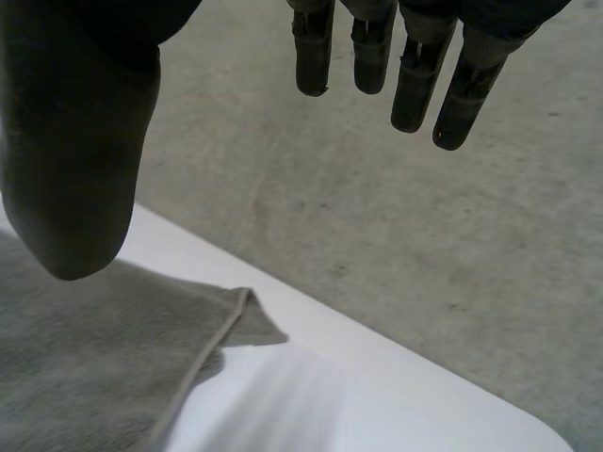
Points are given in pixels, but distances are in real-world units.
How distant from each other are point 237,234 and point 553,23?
2.022ft

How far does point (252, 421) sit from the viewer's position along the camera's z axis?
369 millimetres

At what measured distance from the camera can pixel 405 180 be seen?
2.058ft

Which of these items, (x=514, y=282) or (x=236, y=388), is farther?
(x=514, y=282)

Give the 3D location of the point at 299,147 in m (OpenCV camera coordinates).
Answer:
(0.002, -0.137, 0.673)

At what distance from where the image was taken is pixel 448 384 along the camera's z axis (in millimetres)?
599

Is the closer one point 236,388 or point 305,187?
point 236,388

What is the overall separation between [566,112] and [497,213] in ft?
0.577

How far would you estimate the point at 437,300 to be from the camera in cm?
63.8

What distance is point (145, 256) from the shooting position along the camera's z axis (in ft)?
1.931

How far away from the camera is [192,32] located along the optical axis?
702 millimetres

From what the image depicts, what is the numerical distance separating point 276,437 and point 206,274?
1.024 feet

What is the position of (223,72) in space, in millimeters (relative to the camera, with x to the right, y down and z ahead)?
(-139, -283, 694)

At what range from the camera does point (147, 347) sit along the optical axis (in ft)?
1.219

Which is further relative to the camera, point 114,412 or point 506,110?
point 506,110

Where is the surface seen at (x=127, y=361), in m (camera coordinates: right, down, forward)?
(-0.162, 0.131, 0.350)

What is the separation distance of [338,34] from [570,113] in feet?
1.245

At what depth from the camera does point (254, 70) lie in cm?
67.7

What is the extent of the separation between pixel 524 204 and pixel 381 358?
0.333 m

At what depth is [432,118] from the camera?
60.1 centimetres

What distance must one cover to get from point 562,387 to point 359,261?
1.262ft
